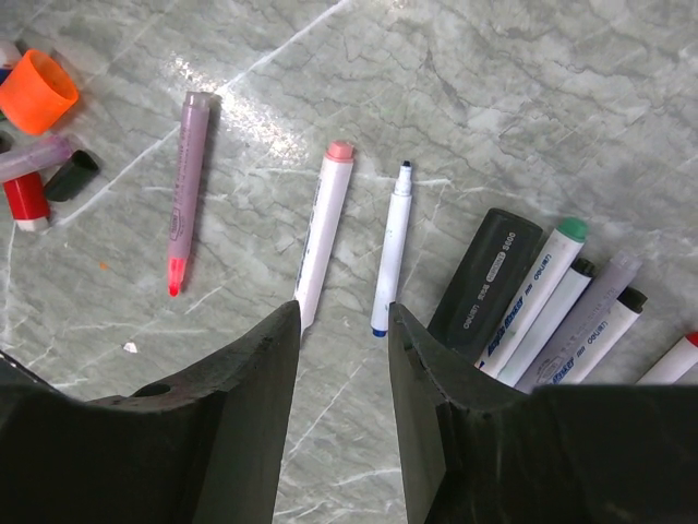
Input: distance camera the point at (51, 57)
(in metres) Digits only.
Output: 0.202
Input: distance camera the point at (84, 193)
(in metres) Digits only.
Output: 0.225
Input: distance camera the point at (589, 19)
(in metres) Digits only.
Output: 0.155
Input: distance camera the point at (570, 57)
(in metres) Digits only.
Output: 0.160
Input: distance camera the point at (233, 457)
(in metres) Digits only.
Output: 0.076
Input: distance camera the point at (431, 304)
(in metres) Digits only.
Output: 0.208
